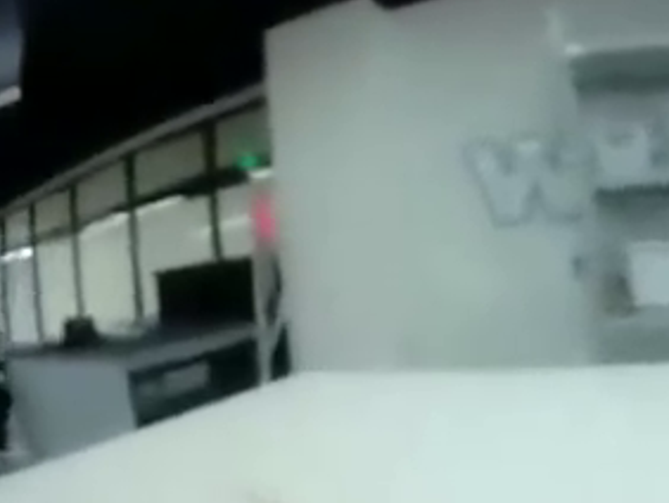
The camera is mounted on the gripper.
Roughly how far is point [153, 354] from point [416, 283] in the actual scene? Answer: 1.45 meters
Would point [200, 416] be farther from the viewpoint than point [60, 179]? True or false? Answer: false
depth of point [537, 300] Answer: 2.50 meters
When you look at this picture and think about how far things are from the camera, which would you say is nearer, point [561, 110] or point [340, 357]? Answer: point [561, 110]
Of point [153, 354] and point [416, 283], which is a longer way from the camera? Answer: point [416, 283]
What is the true 3D distance from point [561, 110] to point [200, 416]? Answer: 2.43 meters
Distance, point [537, 300] to point [340, 357]? Answer: 1.17 meters
